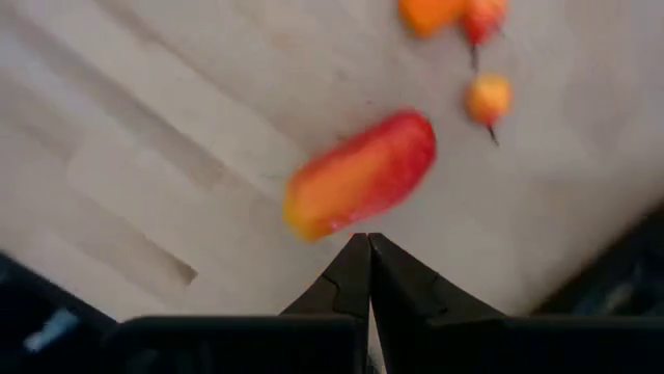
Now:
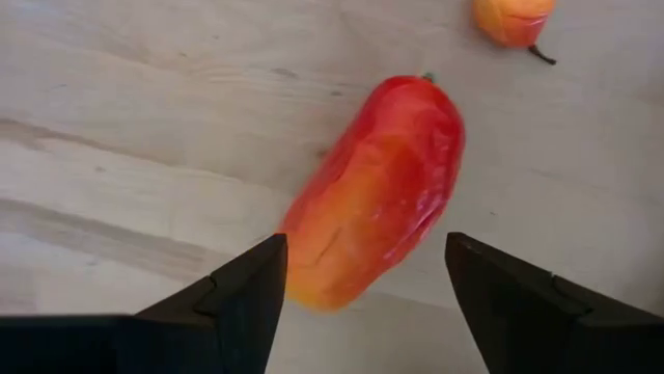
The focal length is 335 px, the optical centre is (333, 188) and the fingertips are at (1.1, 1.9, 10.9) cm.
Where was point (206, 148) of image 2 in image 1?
[266, 99]
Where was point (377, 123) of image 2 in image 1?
[389, 134]
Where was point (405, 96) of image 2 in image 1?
[412, 124]
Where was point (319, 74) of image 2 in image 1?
[363, 86]
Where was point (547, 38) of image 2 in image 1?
[501, 130]
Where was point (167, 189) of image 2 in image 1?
[223, 115]
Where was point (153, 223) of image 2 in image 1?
[201, 135]
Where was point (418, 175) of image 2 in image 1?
[400, 173]
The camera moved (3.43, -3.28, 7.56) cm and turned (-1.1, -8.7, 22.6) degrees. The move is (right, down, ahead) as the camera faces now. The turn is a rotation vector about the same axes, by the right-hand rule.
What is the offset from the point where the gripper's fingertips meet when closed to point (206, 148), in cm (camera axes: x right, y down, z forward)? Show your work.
In image 1: (266, 99)
Lens distortion: small
Without the rotation = (266, 99) rotated by (1.1, 8.7, -22.6) degrees = (287, 117)
Disparity in x = 287 - 206 = 81 px
Pixels from centre = 287 - 333 = -46 px
Depth = (focal length · move right - pixels from centre · move ahead) / disparity = (335 · 3.43 - (-46) · 7.56) / 81 = (1149.05 - (-347.76)) / 81 = 1496.81 / 81 = 18.5 cm
Right of the camera = (x - centre x) · depth / focal length = (206 - 333) · 18.5 / 335 = -7.0 cm
Down from the camera = (y - centre y) · depth / focal length = (148 - 188) · 18.5 / 335 = -2.2 cm
Offset = (right, down, depth) - fingertips = (-7.0, -2.2, 18.5) - (1.1, 1.9, 10.9) = (-8.1, -4.1, 7.6) cm
Between the fingers? no
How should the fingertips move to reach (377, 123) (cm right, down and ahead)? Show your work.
In image 1: (389, 134)
Lens distortion: small
Without the rotation = (389, 134) rotated by (1.1, 8.7, -22.6) degrees = (414, 97)
Disparity in x = 414 - 377 = 37 px
Pixels from centre = 414 - 333 = 81 px
Depth = (focal length · move right - pixels from centre · move ahead) / disparity = (335 · 3.43 - 81 · 7.56) / 37 = (1149.05 - 612.36) / 37 = 536.69 / 37 = 14.5 cm
Right of the camera = (x - centre x) · depth / focal length = (377 - 333) · 14.5 / 335 = 1.9 cm
Down from the camera = (y - centre y) · depth / focal length = (123 - 188) · 14.5 / 335 = -2.8 cm
Offset = (right, down, depth) - fingertips = (1.9, -2.8, 14.5) - (1.1, 1.9, 10.9) = (0.8, -4.7, 3.6) cm
Between the fingers? no
